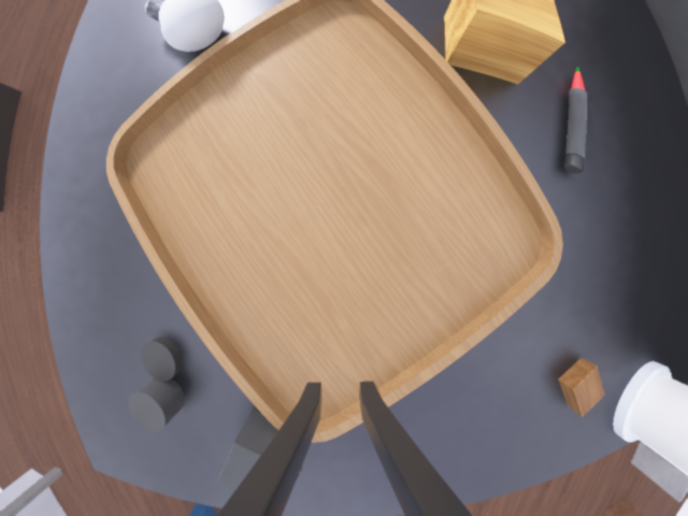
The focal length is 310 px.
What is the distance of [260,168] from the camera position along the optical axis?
0.19 meters

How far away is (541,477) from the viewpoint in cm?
20.2

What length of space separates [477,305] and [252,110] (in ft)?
0.66

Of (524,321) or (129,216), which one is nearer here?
(129,216)

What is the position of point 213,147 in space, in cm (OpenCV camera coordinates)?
(-8.8, -7.4, 18.5)

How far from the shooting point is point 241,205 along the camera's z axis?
187 mm

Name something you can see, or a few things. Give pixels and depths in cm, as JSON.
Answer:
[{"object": "tray", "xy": [331, 206], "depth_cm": 18.7}, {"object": "marker", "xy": [576, 127], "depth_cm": 17.1}, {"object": "block", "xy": [582, 386], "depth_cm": 17.4}, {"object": "bulb", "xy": [188, 22], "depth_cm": 14.3}]

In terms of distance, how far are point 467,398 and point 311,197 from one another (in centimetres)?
17.9

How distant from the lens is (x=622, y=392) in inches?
7.78

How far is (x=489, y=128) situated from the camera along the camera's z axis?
168 mm

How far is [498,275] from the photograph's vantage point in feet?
0.62

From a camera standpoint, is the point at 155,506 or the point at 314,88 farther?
the point at 155,506

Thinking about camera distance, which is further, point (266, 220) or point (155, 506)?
point (155, 506)

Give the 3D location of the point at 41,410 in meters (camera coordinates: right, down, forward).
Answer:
(-1.918, 0.964, 1.083)

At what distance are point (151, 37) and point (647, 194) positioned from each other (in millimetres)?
480

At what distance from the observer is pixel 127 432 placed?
0.20 meters

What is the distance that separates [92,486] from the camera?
3.641 ft

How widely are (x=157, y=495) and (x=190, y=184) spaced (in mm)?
1859
